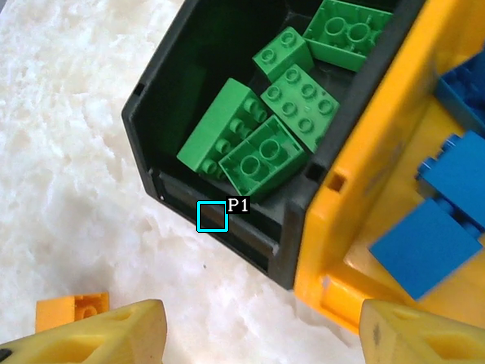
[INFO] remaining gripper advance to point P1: 9.4 centimetres
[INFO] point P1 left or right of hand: left
